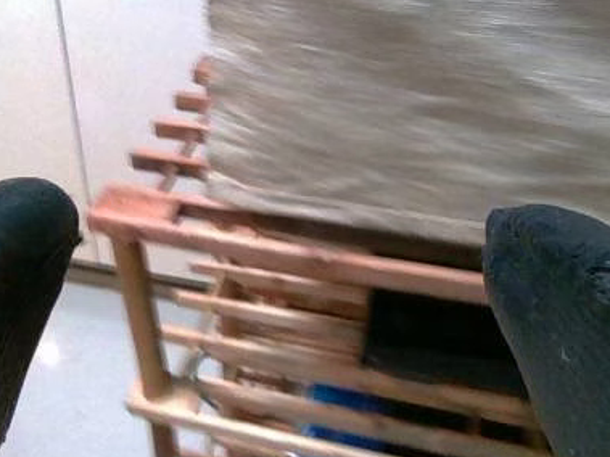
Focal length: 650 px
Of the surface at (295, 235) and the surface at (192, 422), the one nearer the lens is the surface at (295, 235).
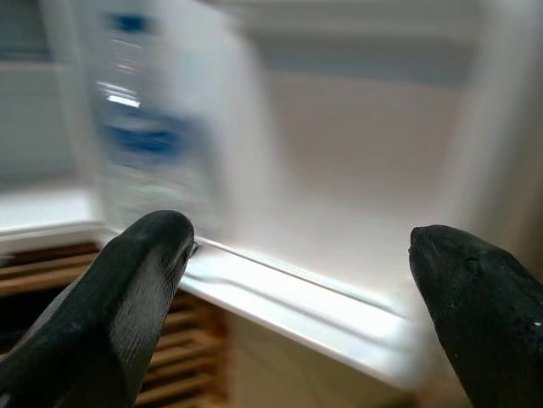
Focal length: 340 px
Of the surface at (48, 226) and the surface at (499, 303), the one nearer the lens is the surface at (499, 303).
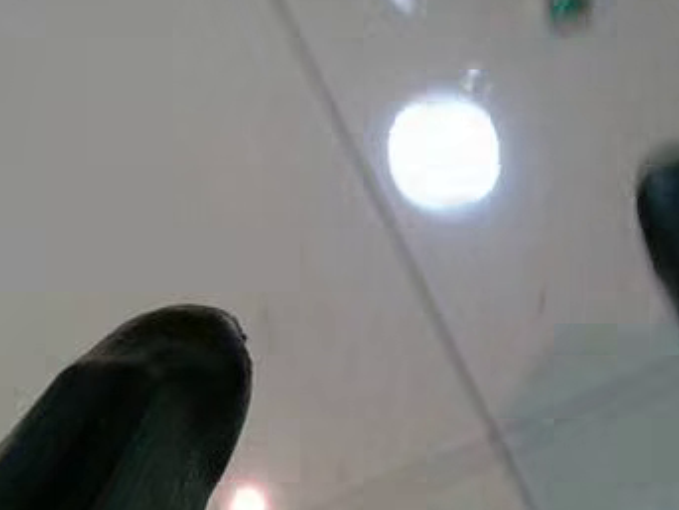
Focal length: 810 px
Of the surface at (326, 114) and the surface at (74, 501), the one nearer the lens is the surface at (74, 501).
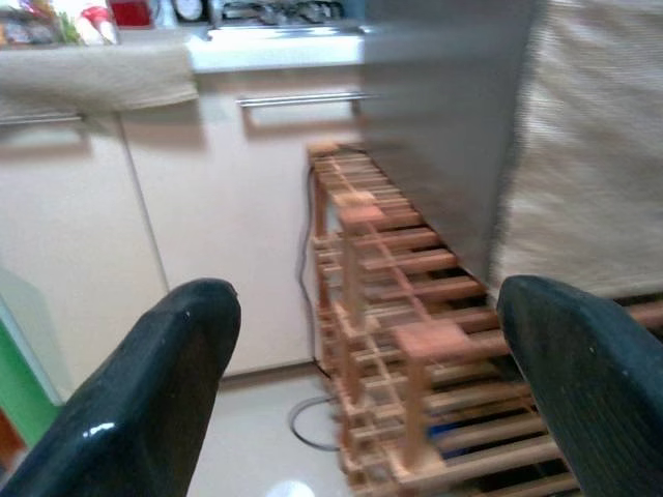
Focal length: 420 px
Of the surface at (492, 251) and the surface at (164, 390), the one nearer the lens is the surface at (164, 390).
